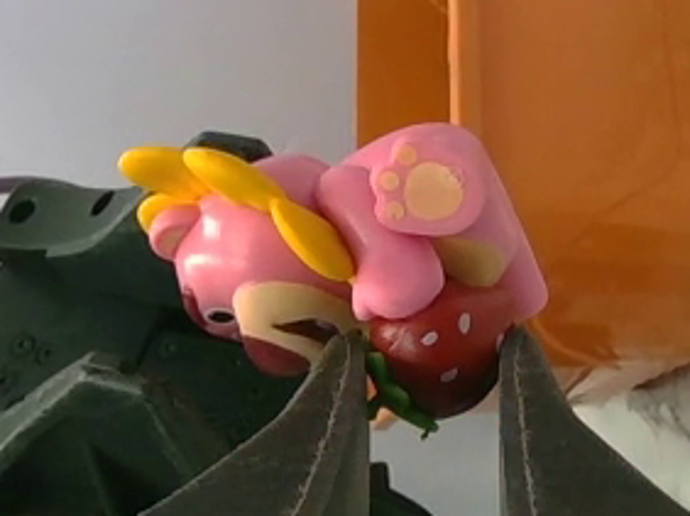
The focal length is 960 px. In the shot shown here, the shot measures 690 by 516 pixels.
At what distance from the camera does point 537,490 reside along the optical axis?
8.5cm

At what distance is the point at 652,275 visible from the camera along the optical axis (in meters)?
0.411

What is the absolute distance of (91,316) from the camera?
0.814 feet

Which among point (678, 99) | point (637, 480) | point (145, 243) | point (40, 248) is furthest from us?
point (678, 99)

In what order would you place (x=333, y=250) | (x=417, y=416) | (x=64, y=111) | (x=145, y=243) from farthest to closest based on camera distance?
1. (x=64, y=111)
2. (x=145, y=243)
3. (x=333, y=250)
4. (x=417, y=416)

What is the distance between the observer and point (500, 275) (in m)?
0.143

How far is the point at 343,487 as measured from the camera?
0.093 m

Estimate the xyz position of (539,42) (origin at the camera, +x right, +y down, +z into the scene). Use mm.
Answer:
(86, -95, 414)

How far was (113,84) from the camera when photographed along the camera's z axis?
2.334ft

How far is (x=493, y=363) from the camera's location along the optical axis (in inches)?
5.56

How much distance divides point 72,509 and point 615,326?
0.283 metres

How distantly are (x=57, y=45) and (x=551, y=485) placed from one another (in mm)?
673

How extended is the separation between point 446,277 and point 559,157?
0.272m

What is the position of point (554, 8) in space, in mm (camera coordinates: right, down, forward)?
(94, -113, 422)

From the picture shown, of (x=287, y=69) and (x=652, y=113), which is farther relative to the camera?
(x=287, y=69)

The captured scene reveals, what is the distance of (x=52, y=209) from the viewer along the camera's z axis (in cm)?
24.9

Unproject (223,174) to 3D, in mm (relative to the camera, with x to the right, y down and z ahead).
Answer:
(-18, -12, 146)

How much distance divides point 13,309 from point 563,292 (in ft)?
0.757

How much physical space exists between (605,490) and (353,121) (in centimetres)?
66.5

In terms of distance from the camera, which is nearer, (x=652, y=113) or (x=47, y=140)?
(x=652, y=113)

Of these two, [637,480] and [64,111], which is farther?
[64,111]

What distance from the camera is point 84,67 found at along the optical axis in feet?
2.318

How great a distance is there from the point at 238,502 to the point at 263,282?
0.062 metres
